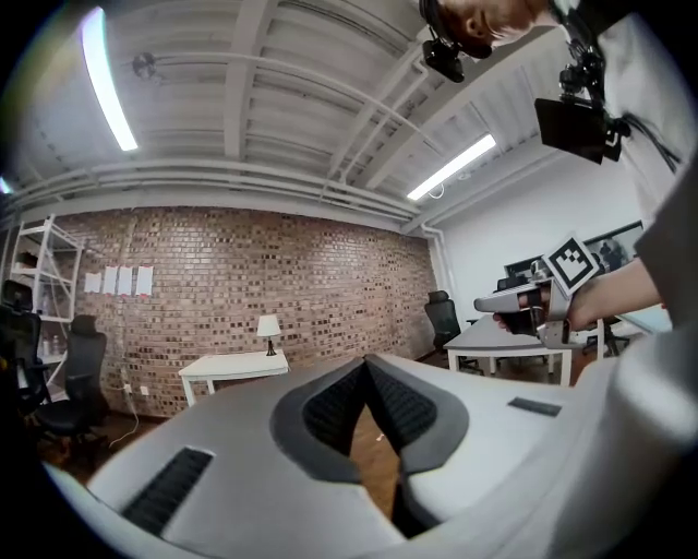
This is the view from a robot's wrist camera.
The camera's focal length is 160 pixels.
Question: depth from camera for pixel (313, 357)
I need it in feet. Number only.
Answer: 5.6

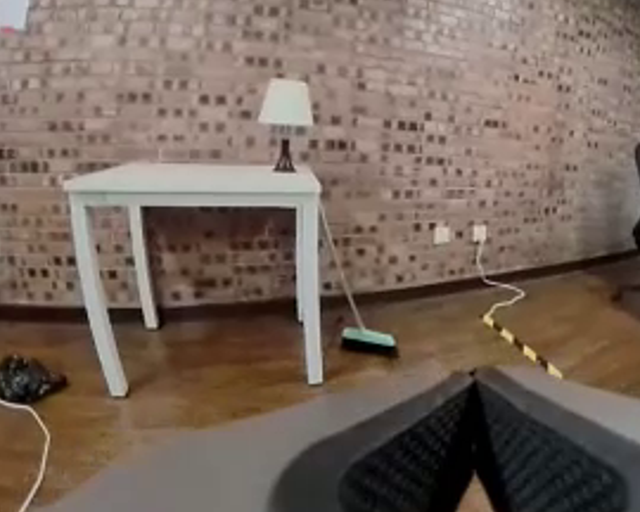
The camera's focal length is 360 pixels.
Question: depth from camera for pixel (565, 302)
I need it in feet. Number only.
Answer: 5.7

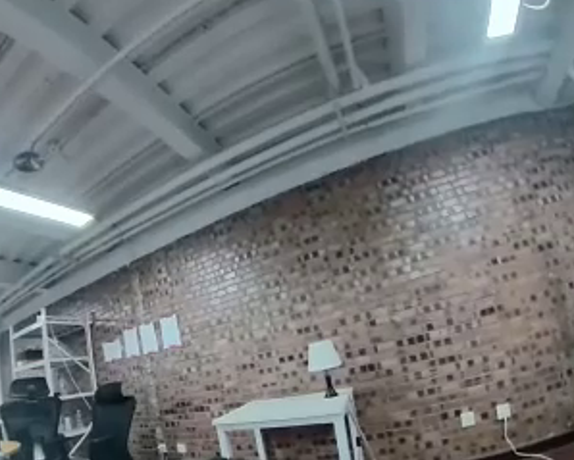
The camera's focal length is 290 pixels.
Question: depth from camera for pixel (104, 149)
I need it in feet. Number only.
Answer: 6.8

